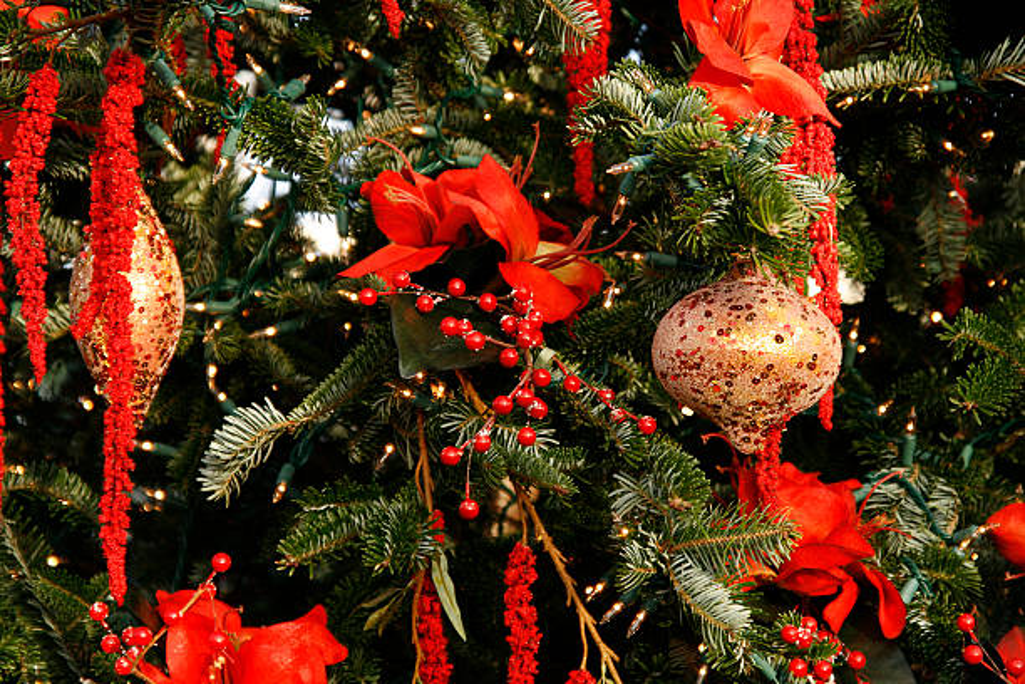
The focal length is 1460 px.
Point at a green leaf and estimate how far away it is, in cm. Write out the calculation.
Position in the image: (431, 339)
Edges: (392, 324), (496, 356)
Span in pixels = √((496 - 392)² + (356 - 324)²) = 109 px
True span ≈ 7.4 cm
Depth = focal length · true span / span in pixels = 1460 · 7.4 / 109 = 99.1 cm
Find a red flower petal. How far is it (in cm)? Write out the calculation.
Position in the image: (396, 260)
Edges: (339, 274), (448, 248)
Span in pixels = √((448 - 339)² + (274 - 248)²) = 112 px
True span ≈ 7.6 cm
Depth = focal length · true span / span in pixels = 1460 · 7.6 / 112 = 99.1 cm
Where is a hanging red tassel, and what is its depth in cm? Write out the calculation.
Position in the image: (113, 290)
Edges: (118, 49), (118, 602)
Span in pixels = 602 - 49 = 553 px
True span ≈ 33.9 cm
Depth = focal length · true span / span in pixels = 1460 · 33.9 / 553 = 89.5 cm
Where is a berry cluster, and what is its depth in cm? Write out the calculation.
Position in the image: (511, 356)
Edges: (404, 272), (642, 433)
Span in pixels = √((642 - 404)² + (433 - 272)²) = 287 px
True span ≈ 18.7 cm
Depth = focal length · true span / span in pixels = 1460 · 18.7 / 287 = 95.1 cm
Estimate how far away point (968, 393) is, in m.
1.127
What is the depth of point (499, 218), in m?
0.977
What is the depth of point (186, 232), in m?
1.175
